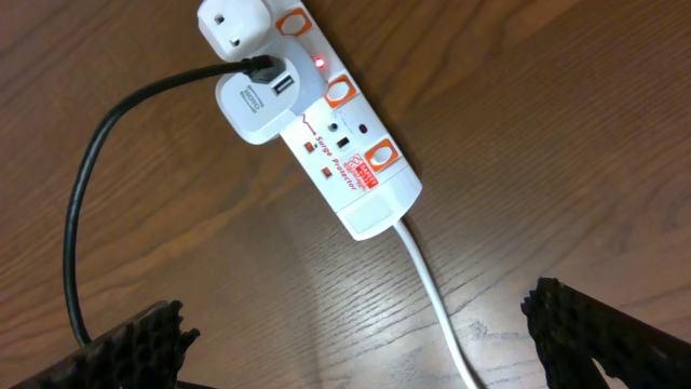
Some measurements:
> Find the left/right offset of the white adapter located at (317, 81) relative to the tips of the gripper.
Roughly 1.6 centimetres left.
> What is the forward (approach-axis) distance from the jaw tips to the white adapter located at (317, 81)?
The white adapter located at (317, 81): 15.1 centimetres.
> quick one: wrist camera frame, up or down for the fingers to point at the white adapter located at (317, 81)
Up, toward the white adapter located at (317, 81).
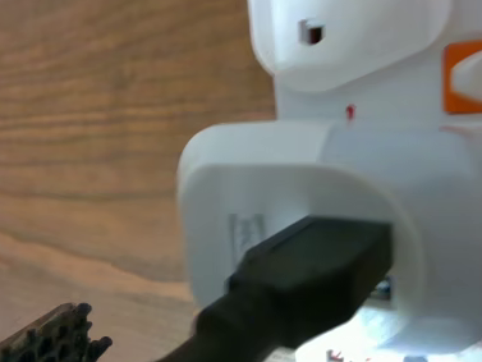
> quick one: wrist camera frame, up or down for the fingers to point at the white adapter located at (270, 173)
Up, toward the white adapter located at (270, 173).
